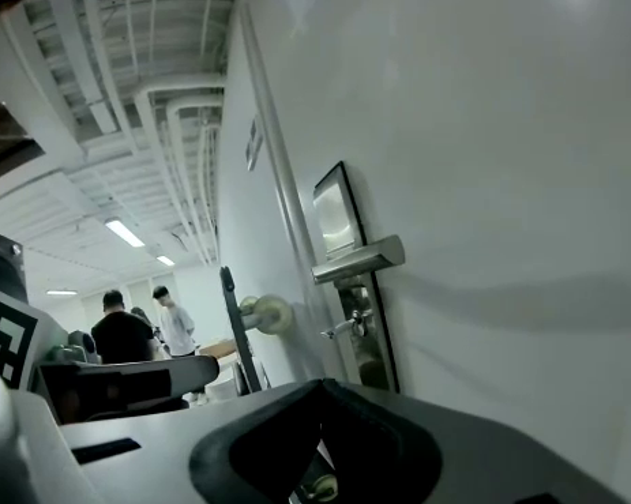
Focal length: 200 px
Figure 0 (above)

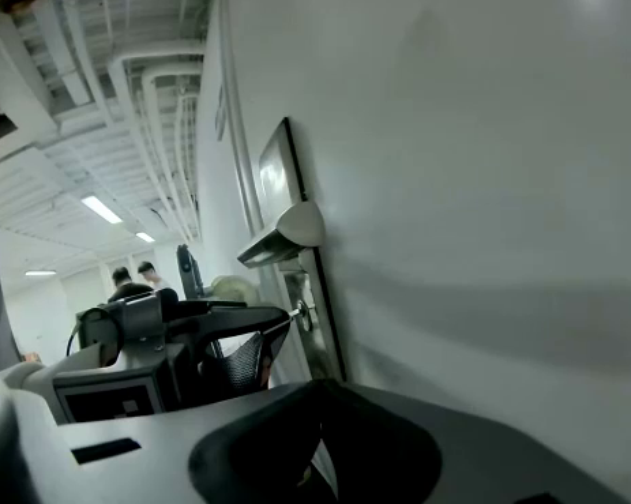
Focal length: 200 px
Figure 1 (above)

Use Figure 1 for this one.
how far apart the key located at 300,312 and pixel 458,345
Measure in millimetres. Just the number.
162

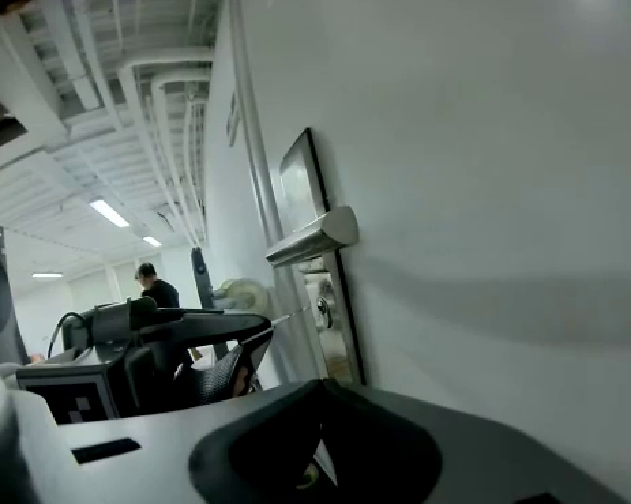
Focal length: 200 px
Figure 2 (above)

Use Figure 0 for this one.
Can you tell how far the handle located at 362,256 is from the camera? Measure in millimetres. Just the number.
147

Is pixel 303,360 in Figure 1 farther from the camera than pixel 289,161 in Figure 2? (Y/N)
Y

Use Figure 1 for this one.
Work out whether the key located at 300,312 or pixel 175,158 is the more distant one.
pixel 175,158

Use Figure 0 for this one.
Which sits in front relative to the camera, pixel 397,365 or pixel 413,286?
pixel 413,286

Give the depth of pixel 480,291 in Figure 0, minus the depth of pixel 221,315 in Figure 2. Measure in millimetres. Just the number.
-32

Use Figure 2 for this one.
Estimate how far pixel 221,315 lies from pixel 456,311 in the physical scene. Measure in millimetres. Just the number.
176

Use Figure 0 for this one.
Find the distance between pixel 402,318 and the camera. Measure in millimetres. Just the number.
202

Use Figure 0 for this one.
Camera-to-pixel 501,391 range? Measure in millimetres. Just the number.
108

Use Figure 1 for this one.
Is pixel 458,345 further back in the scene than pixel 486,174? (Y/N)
Y

